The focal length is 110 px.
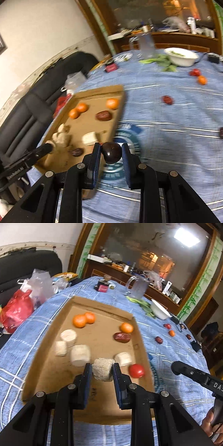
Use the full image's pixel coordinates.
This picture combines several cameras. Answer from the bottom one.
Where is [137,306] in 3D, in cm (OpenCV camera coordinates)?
(14.1, -14.7, 53.3)

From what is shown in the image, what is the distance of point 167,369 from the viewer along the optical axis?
27.3cm

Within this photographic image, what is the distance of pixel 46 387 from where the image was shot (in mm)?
125

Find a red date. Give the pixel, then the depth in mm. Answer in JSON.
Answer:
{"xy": [122, 337], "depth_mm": 263}

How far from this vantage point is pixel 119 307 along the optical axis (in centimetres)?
40.5

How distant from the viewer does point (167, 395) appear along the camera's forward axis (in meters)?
0.064

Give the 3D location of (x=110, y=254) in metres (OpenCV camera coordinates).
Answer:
(0.016, -1.057, 1.097)

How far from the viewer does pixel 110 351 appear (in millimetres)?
235

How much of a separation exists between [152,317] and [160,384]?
1.200 ft

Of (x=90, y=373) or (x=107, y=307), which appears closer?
(x=90, y=373)

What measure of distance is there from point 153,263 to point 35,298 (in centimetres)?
124.5

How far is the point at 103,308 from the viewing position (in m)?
0.320

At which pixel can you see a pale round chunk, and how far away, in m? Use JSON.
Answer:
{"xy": [103, 371], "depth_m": 0.116}

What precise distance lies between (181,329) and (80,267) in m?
1.479

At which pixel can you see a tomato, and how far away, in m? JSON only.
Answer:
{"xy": [136, 371], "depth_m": 0.199}

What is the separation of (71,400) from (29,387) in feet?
0.295

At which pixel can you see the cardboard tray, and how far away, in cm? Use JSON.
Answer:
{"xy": [62, 319], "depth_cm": 22.9}

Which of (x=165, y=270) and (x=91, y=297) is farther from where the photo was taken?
(x=165, y=270)

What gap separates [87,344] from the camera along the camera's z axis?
221 mm

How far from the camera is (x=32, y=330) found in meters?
0.176

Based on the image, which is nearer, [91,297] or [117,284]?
[91,297]
